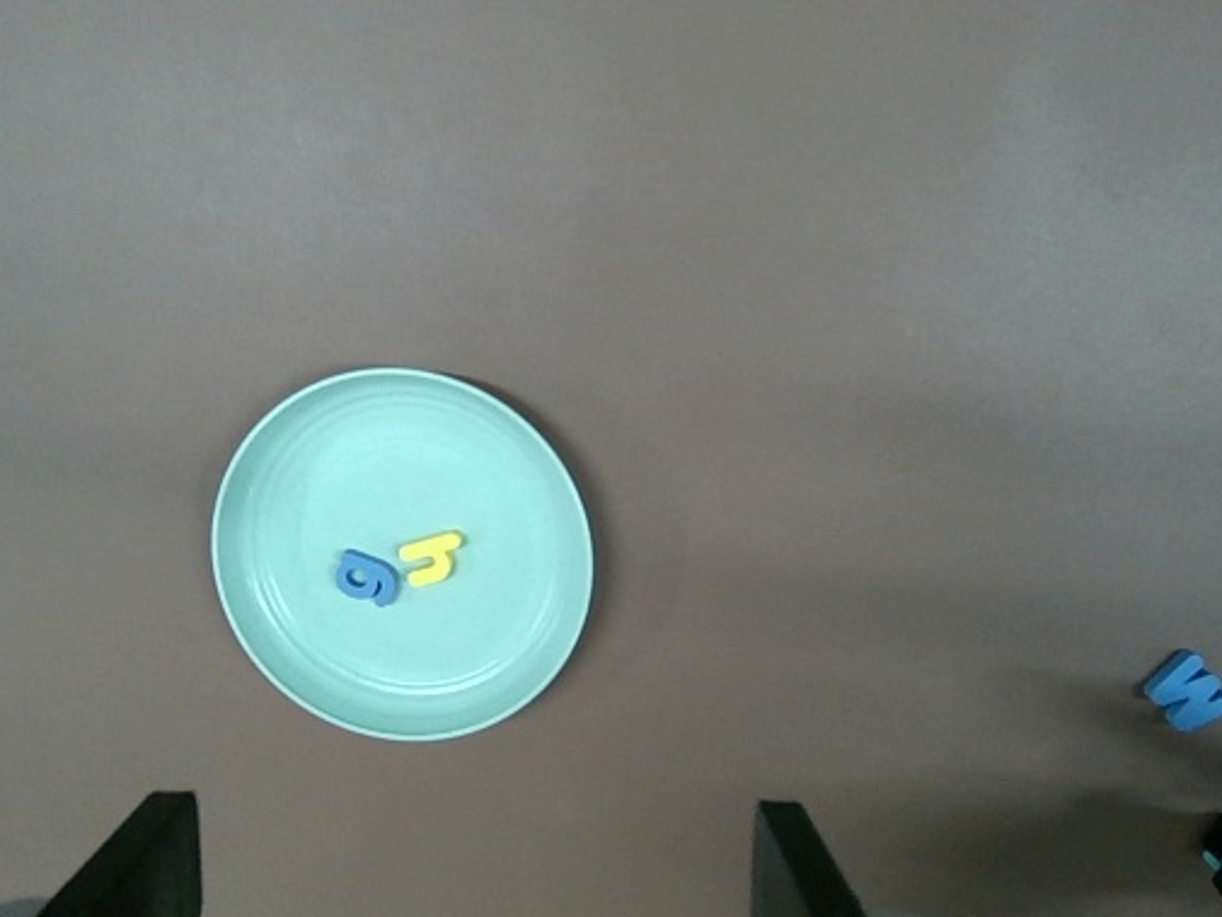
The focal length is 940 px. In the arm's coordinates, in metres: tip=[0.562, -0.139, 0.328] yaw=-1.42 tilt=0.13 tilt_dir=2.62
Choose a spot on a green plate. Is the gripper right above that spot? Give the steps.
Green plate: pixel (313, 627)
Going straight down, the gripper lands at: (569, 497)
Gap right in the image ≈ -0.143 m
Gap up in the image ≈ -0.076 m
Image right, in the arm's axes = (cos(yaw), sin(yaw)) = (cos(-1.42), sin(-1.42)) = (0.150, -0.989)
Image up, in the arm's axes = (-sin(yaw), cos(yaw)) = (0.989, 0.150)
Move = gap right × image right + gap up × image up = -0.143 × (0.150, -0.989) + (-0.076) × (0.989, 0.150) = (-0.097, 0.130) m
New position = tip + move = (0.562, -0.139) + (-0.097, 0.130) = (0.465, -0.009) m
Length of the move = √((-0.097)² + 0.130²) = 0.162 m
Lined up (within 0.02 m)? 0.162 ≥ 0.02, so no
